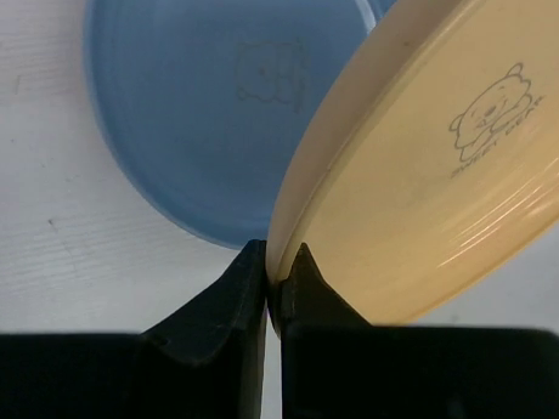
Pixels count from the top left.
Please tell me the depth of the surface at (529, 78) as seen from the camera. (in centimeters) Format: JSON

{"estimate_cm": 15.3}

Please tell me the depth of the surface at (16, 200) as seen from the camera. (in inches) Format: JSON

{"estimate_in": 10.5}

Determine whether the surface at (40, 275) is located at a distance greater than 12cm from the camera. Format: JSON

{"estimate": true}

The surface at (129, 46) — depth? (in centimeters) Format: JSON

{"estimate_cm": 23.6}

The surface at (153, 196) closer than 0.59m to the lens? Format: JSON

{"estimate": true}

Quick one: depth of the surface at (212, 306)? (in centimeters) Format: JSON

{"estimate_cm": 9.1}

